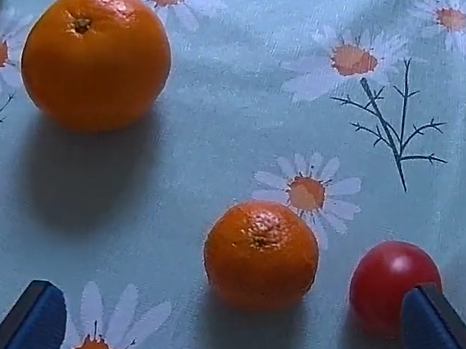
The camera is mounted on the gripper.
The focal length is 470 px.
**If a divider is placed between the red tomato at pixel (390,280) and the small mandarin at pixel (261,254), on which side of it in the image does the small mandarin at pixel (261,254) end up, left or right?
A. right
B. left**
B.

**Suppose the small mandarin at pixel (261,254) gets towed away from the red tomato at pixel (390,280). Which side of the small mandarin at pixel (261,254) is at the back, left or right?
A. right
B. left**
A.

